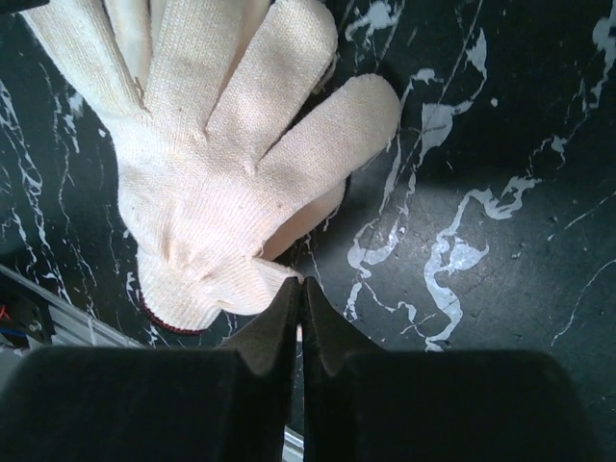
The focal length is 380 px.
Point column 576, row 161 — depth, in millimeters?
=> ~140 mm
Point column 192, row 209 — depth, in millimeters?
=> ~155 mm
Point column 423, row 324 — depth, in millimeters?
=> ~202 mm
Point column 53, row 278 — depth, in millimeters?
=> ~368 mm
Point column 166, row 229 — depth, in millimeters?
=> ~157 mm
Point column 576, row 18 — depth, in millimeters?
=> ~124 mm
